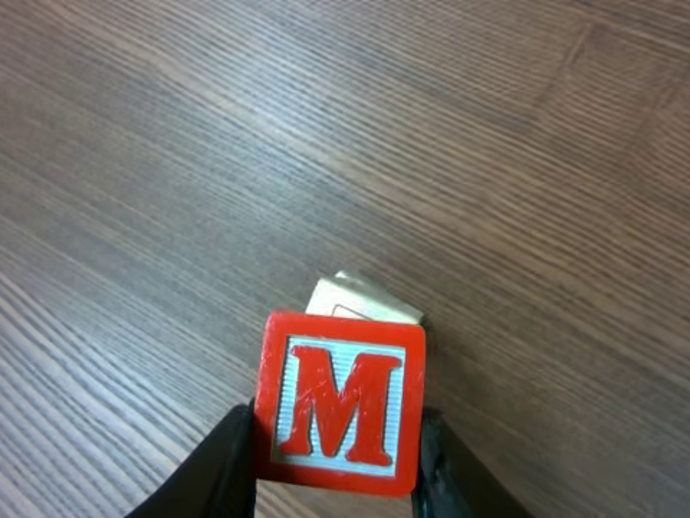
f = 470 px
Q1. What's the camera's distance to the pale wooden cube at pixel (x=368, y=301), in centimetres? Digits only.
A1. 13.2

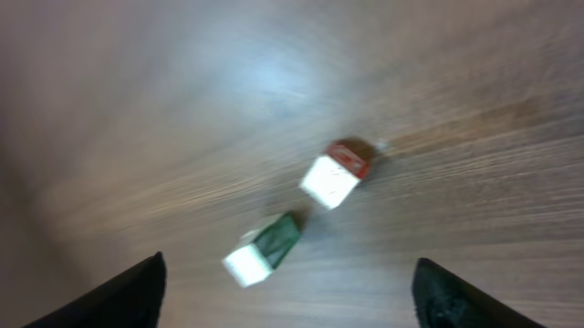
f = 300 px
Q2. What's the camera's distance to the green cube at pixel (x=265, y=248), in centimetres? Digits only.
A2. 23.6

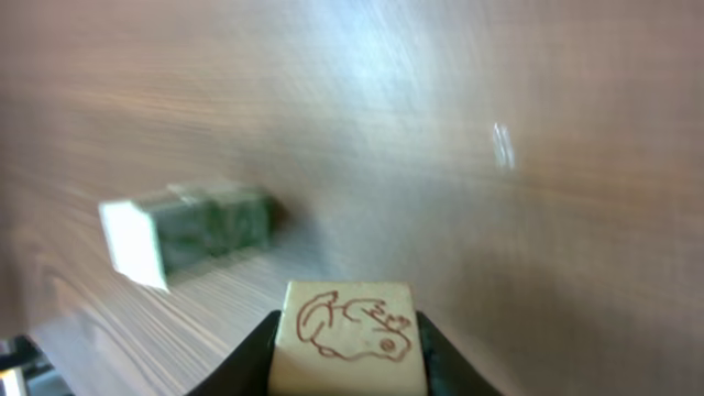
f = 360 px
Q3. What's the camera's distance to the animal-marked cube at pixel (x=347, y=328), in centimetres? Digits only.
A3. 7.7

